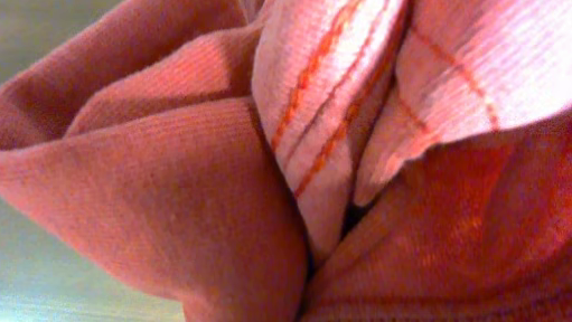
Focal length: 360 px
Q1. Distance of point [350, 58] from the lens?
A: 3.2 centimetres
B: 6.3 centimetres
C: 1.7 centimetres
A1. B: 6.3 centimetres

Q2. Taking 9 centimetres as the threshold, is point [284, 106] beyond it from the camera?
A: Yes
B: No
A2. B: No

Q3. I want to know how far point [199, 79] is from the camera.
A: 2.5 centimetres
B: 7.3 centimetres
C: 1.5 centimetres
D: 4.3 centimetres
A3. B: 7.3 centimetres

